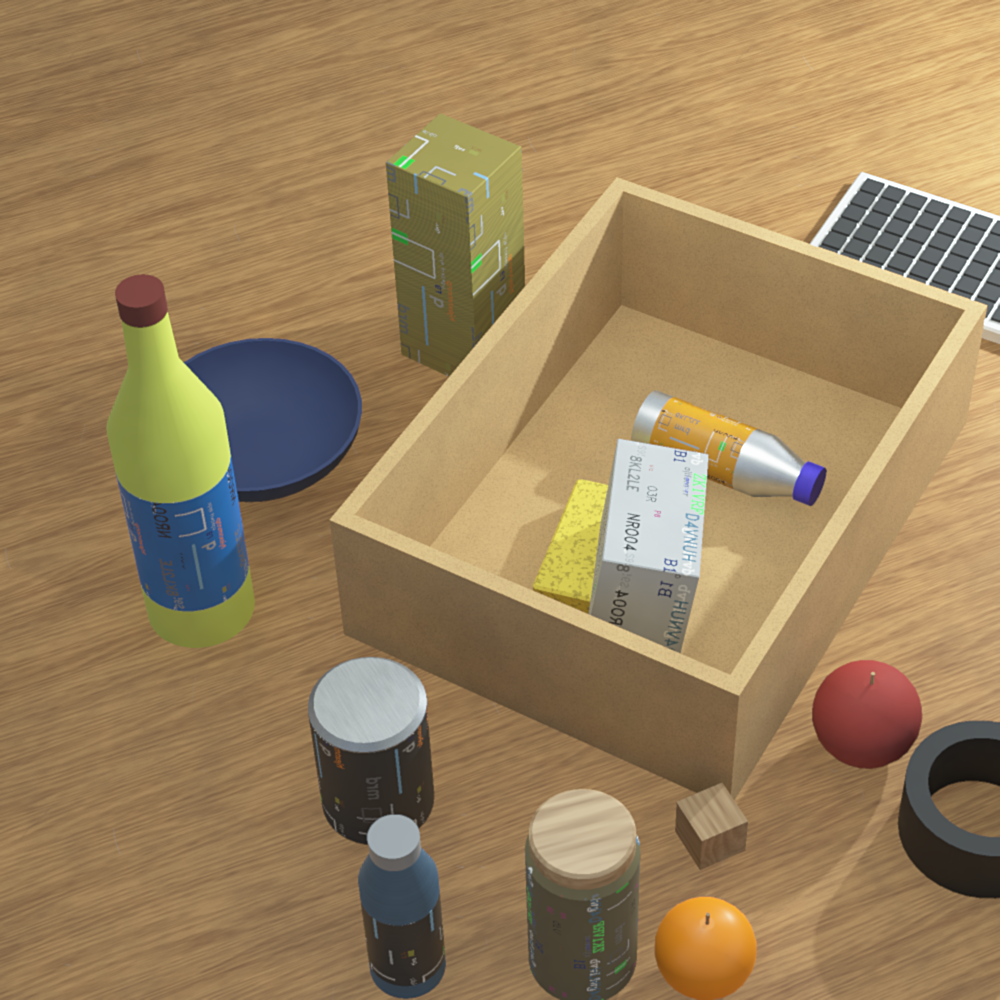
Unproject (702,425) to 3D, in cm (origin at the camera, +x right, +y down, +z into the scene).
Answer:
(14.7, -5.4, 163.6)

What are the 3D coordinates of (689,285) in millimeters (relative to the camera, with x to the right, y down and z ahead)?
(146, -165, 1739)

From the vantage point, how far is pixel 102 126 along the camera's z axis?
1.971m

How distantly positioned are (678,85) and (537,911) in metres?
0.913

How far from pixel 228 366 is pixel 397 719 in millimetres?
433

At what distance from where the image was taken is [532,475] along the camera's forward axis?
1672mm

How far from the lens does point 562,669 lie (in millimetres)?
1465

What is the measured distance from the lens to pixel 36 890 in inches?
56.82

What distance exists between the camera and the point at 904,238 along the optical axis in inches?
71.74

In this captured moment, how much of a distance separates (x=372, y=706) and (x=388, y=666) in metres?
0.032

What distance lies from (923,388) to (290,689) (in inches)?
19.00

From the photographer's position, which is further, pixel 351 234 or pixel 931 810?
pixel 351 234

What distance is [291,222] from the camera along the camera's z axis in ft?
6.161

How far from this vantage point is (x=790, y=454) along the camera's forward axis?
5.329 feet

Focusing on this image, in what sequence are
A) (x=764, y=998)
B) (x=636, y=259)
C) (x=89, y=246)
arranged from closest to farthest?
(x=764, y=998), (x=636, y=259), (x=89, y=246)

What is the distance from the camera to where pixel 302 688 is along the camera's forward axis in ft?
5.077

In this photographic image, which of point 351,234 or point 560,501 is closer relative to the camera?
point 560,501
